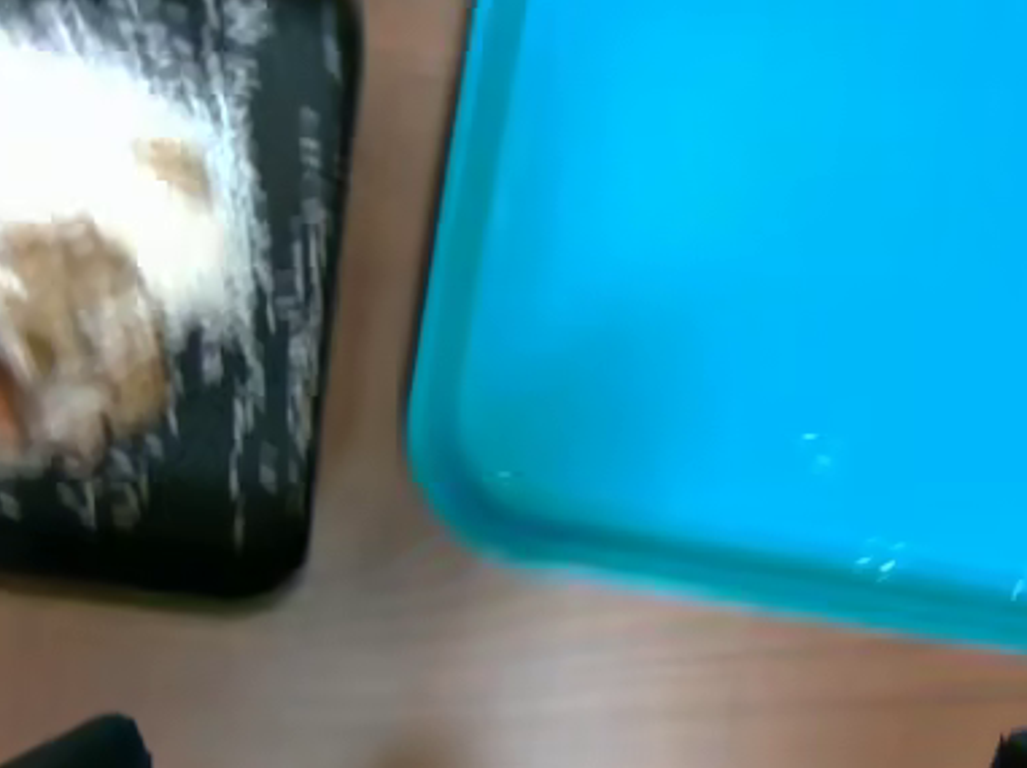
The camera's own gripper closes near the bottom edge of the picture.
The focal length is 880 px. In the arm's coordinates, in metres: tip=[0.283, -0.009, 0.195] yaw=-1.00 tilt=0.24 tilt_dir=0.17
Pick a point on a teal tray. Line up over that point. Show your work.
Teal tray: pixel (925, 330)
Spot straight below the gripper: (510, 414)
Error right in the image ≈ 0.140 m
Error up in the image ≈ 0.029 m
Image right, in the arm's axes = (cos(yaw), sin(yaw)) = (cos(-1.00), sin(-1.00)) = (0.540, -0.841)
Image up, in the arm's axes = (-sin(yaw), cos(yaw)) = (0.841, 0.540)
Move = error right · image right + error up · image up = 0.140 · (0.540, -0.841) + 0.029 · (0.841, 0.540) = (0.100, -0.102) m
Goal = tip + move = (0.283, -0.009) + (0.100, -0.102) = (0.383, -0.111) m
Distance to move = √(0.100² + (-0.102)²) = 0.143 m
Lined up before the move (within 0.02 m)? 0.143 ≥ 0.02, so no
